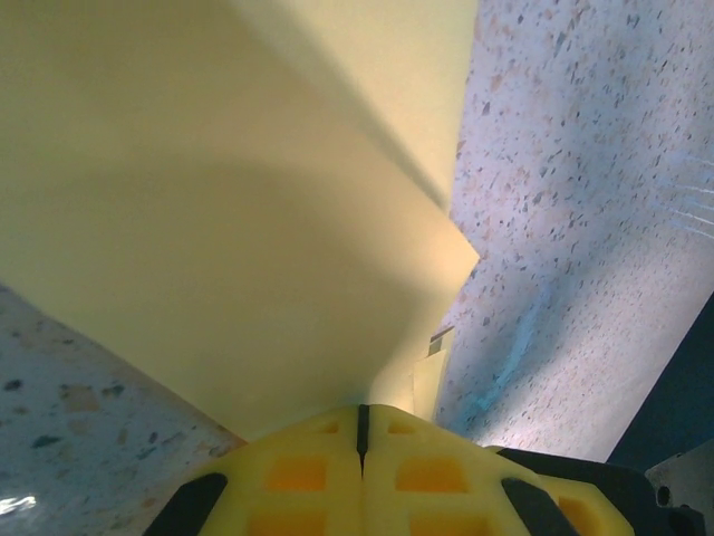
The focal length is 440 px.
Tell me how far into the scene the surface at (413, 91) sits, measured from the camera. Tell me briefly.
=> Estimated at 6.5cm.
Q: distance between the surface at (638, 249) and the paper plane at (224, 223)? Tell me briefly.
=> Best guess: 20.1cm.
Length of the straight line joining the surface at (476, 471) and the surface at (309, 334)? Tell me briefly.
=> Roughly 3.3cm in a straight line.
